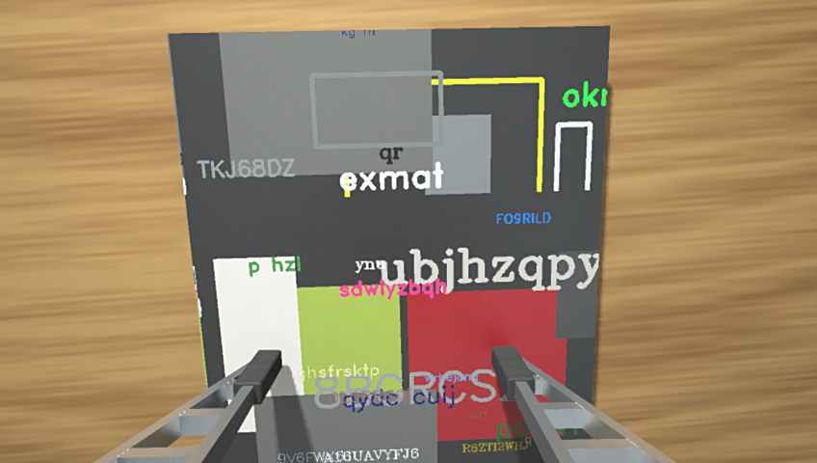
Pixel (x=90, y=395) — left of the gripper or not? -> Yes
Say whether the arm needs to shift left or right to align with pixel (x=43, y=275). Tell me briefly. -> Left, I think.
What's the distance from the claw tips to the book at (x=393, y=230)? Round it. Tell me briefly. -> approx 4 cm
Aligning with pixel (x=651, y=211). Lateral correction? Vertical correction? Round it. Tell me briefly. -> Move the gripper 10 cm to the right and 5 cm up.
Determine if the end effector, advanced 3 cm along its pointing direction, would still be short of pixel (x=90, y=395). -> No
